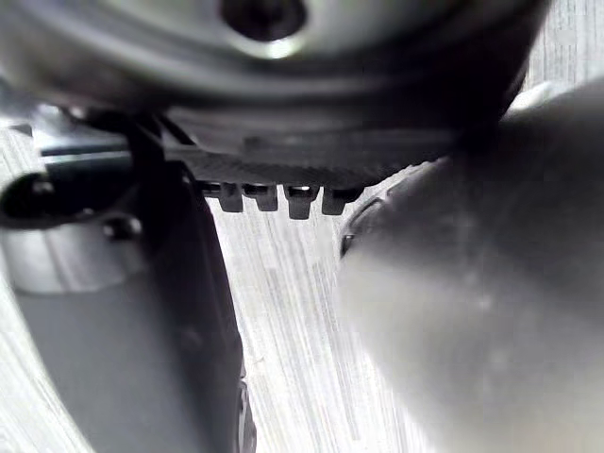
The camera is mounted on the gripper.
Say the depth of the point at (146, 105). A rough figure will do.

2 inches

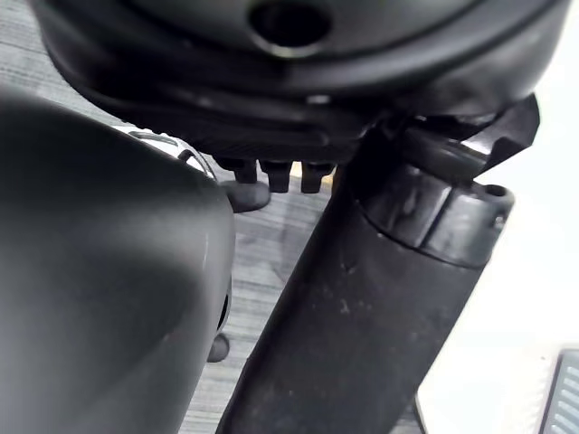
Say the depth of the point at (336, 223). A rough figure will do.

3 inches

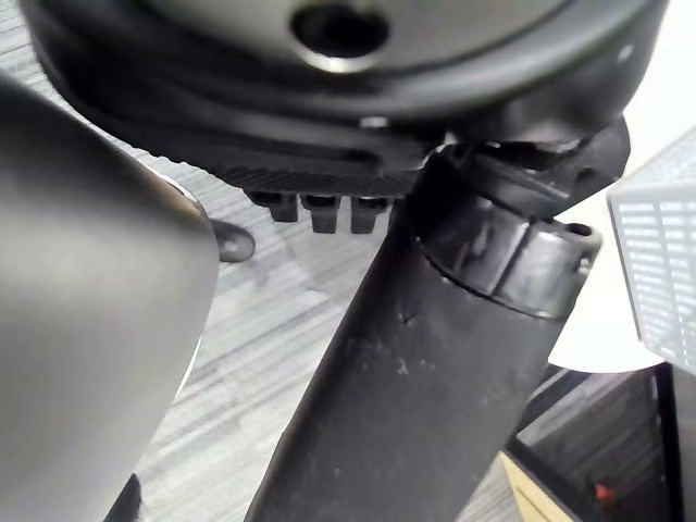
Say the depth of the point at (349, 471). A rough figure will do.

3 inches

